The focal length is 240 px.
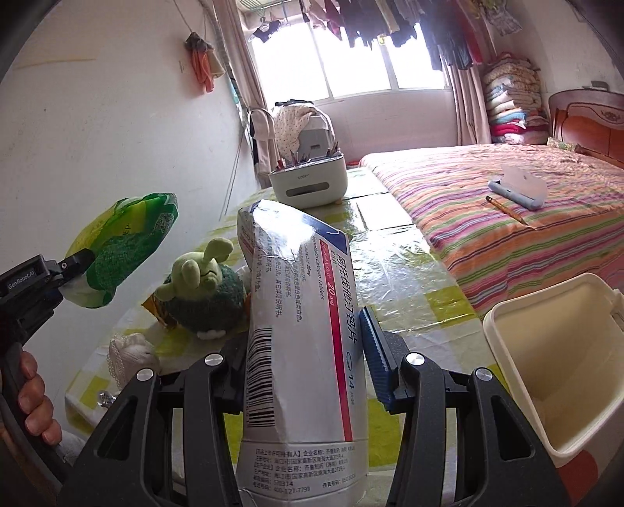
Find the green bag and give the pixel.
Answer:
(125, 249)

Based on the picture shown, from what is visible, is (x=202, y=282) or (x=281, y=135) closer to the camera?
(x=202, y=282)

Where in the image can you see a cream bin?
(546, 343)

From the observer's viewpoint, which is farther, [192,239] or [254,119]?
[254,119]

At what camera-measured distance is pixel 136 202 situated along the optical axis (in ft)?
0.519

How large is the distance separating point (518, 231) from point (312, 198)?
0.476m

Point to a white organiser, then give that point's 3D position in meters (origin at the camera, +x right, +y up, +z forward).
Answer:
(308, 183), at (-0.012, 0.181, 0.579)

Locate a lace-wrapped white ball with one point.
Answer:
(129, 351)

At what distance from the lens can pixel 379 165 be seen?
106.5cm

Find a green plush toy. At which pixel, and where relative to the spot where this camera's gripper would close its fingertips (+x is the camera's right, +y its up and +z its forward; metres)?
(203, 289), offset (-0.119, 0.001, 0.107)

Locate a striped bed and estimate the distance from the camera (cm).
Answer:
(507, 202), 36.2 cm

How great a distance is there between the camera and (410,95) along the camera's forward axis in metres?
2.149

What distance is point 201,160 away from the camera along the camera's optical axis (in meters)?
1.031

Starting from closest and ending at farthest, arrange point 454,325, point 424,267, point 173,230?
1. point 454,325
2. point 424,267
3. point 173,230

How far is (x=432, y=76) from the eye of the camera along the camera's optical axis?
1.995 metres

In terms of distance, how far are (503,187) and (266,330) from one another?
566mm

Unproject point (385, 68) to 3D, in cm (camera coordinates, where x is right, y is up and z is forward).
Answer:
(83.8, 217.1, 205.8)

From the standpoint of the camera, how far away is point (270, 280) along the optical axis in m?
0.098

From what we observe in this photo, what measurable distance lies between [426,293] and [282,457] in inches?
9.11

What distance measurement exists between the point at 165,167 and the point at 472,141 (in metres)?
2.891

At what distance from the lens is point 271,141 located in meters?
1.730

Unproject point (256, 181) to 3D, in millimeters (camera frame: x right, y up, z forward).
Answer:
(-425, 551, 1697)

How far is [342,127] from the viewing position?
2429 millimetres
